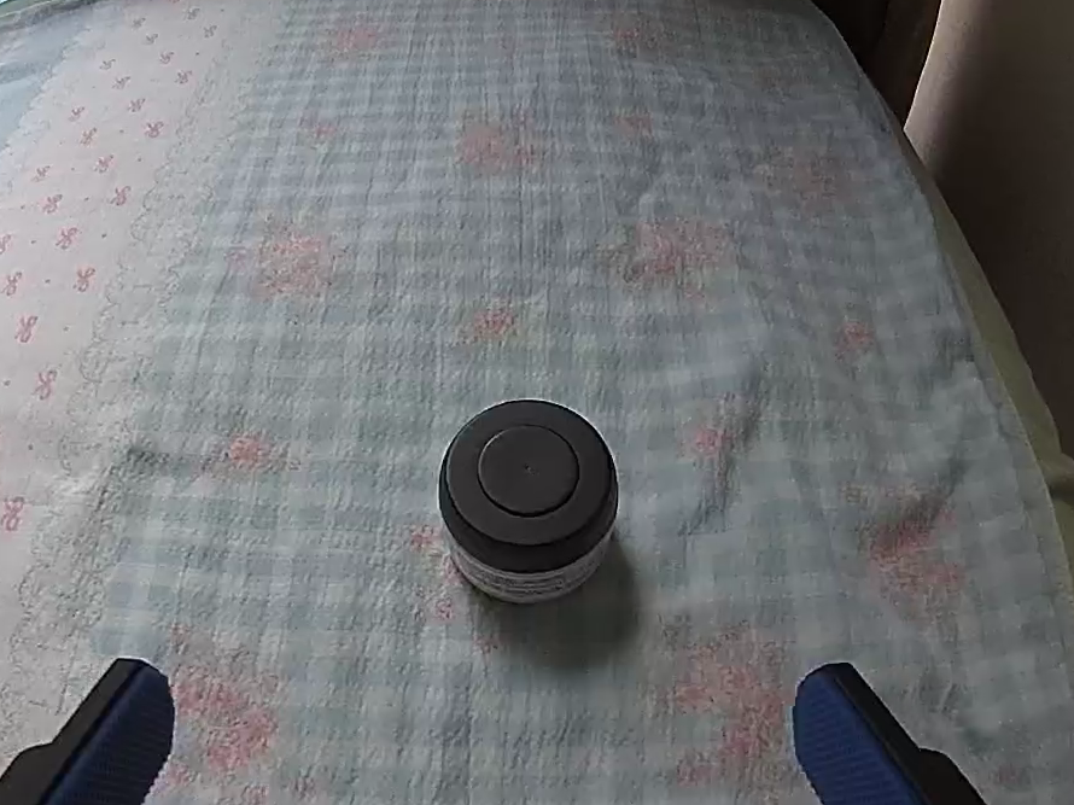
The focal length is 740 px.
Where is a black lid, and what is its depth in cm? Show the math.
Pixel: (526, 486)
Edges: (439, 486), (616, 486)
Apparent size = 616 - 439 = 177 px
Actual size ≈ 5.2 cm
Depth = focal length × actual size / apparent size = 740 × 5.2 / 177 = 21.7 cm
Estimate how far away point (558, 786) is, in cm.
21.4
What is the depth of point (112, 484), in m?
0.269
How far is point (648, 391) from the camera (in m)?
0.283
